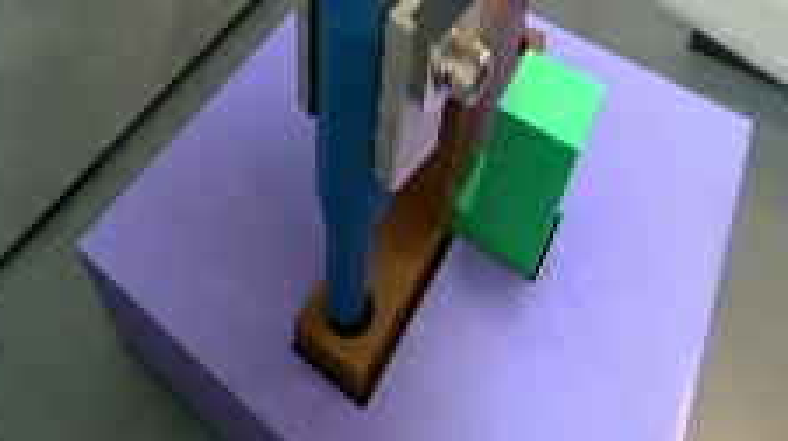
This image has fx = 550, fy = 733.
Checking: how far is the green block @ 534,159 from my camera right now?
19.4 cm
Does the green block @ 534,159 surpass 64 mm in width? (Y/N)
N
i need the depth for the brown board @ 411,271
21.4 cm
